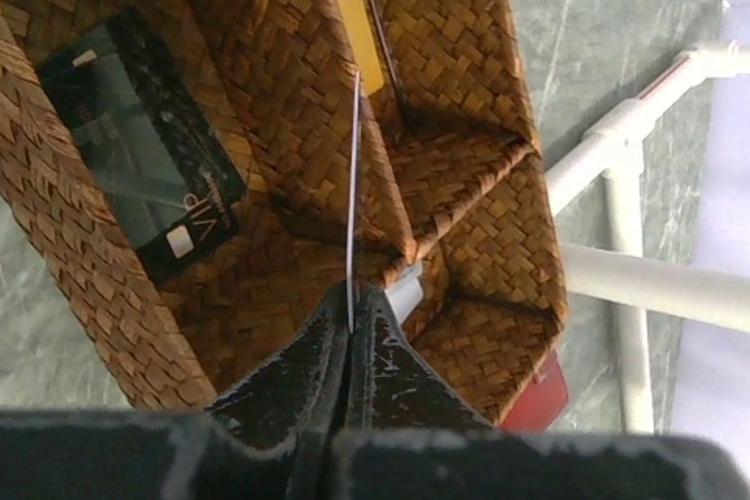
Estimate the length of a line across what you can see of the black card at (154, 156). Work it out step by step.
Real span ≈ 9.2 cm
Edges: (84, 34), (208, 250)
Apparent span = √((208 - 84)² + (250 - 34)²) = 249 px
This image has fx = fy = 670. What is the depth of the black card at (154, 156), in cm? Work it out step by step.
Distance from the camera = focal length × real span / apparent span = 670 × 9.2 / 249 = 24.8 cm
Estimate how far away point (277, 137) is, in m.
0.269
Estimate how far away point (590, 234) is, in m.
0.545
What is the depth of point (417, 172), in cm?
31.3
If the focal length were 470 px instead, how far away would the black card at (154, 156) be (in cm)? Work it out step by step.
Distance from the camera = focal length × real span / apparent span = 470 × 9.2 / 249 = 17.4 cm
